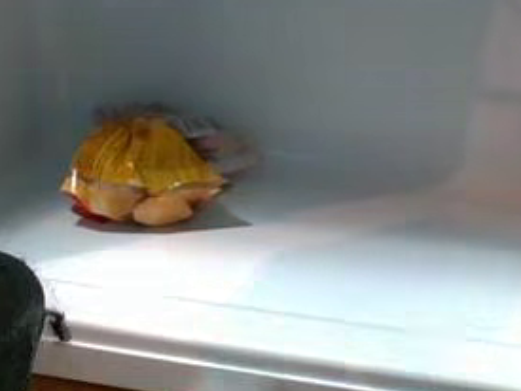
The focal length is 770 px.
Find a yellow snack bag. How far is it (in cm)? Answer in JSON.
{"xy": [133, 162], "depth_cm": 42.8}
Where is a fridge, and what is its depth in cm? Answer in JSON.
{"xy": [503, 10], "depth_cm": 44.2}
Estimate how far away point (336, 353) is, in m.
0.35
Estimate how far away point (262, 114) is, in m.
0.50
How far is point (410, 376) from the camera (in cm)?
33.5
